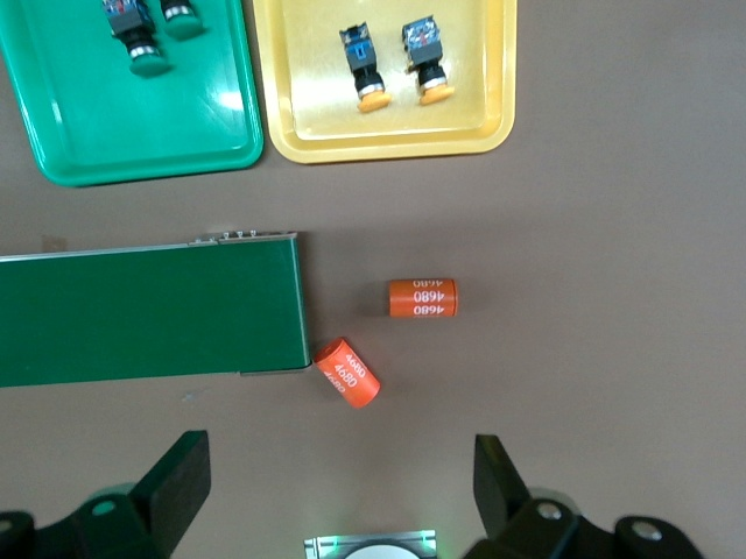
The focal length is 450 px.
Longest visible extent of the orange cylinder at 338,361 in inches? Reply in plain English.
At full length, the orange cylinder at 338,361 measures close to 3.5 inches.
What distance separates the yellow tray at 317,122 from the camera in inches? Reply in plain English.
Relative to the camera, the yellow tray at 317,122 sits at a depth of 20.0 inches.
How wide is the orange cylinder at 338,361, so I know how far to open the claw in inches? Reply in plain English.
A gripper closing on the orange cylinder at 338,361 needs an opening of about 1.7 inches.
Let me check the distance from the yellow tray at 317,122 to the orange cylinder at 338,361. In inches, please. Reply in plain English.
The orange cylinder at 338,361 lies at a distance from the yellow tray at 317,122 of about 11.0 inches.
